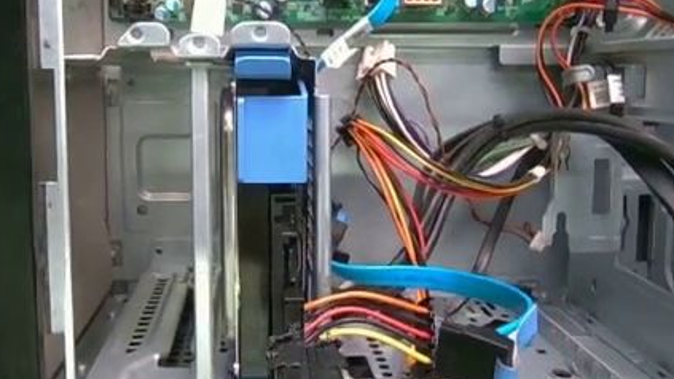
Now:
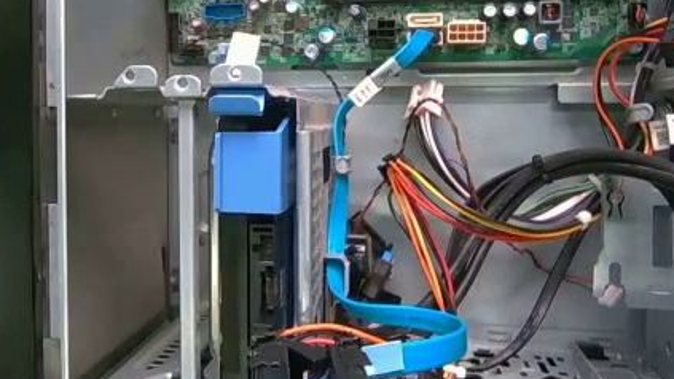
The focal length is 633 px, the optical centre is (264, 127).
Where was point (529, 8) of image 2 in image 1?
out of view
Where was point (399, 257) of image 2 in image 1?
[352, 216]
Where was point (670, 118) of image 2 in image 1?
[611, 79]
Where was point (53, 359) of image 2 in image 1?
[53, 354]
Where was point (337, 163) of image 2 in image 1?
hidden
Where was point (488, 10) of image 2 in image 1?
out of view
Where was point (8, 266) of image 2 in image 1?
[2, 257]
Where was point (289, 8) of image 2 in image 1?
out of view
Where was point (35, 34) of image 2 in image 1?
out of view
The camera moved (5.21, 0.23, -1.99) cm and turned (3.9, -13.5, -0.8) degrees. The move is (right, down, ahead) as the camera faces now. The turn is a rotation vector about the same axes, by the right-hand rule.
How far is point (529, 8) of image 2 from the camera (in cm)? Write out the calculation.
Same point in image 1: out of view, so can't triangulate
Depth by eye: about 30.9 cm
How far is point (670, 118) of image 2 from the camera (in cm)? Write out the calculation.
Same point in image 1: (611, 79)
Lens distortion: small
Without the rotation = (611, 79) rotated by (-3.9, 13.5, 0.8) degrees = (838, 124)
Parallax in x = 838 - 670 = 168 px
Pixels from centre = 838 - 264 = 574 px
Depth = (focal length * move right - pixels from centre * move ahead) / parallax = (633 * 5.21 - 574 * (-1.99)) / 168 = (3297.93 - (-1142.26)) / 168 = 4440.19 / 168 = 26.4 cm
